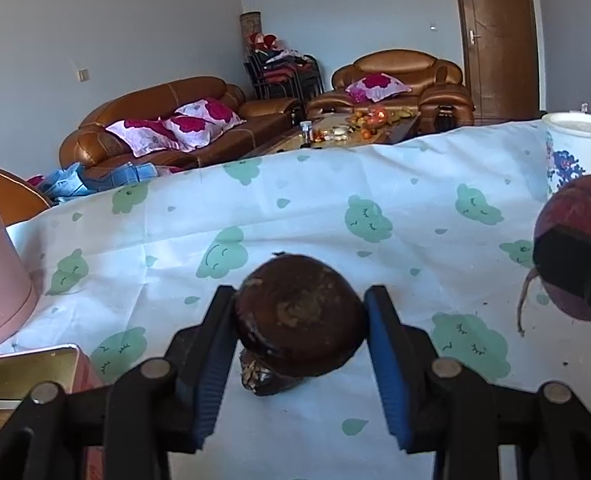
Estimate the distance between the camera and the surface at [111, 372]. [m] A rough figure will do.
It's 0.2 metres away.
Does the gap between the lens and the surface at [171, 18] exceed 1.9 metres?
Yes.
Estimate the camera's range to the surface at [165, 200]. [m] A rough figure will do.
Looks like 0.4 metres.
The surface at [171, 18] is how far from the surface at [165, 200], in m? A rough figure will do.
3.5 metres
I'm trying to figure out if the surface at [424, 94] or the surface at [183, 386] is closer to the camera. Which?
It's the surface at [183, 386].
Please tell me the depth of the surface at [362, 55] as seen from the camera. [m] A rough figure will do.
It's roughly 3.9 metres from the lens.
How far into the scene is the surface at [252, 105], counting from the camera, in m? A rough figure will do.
The depth is 3.4 metres.
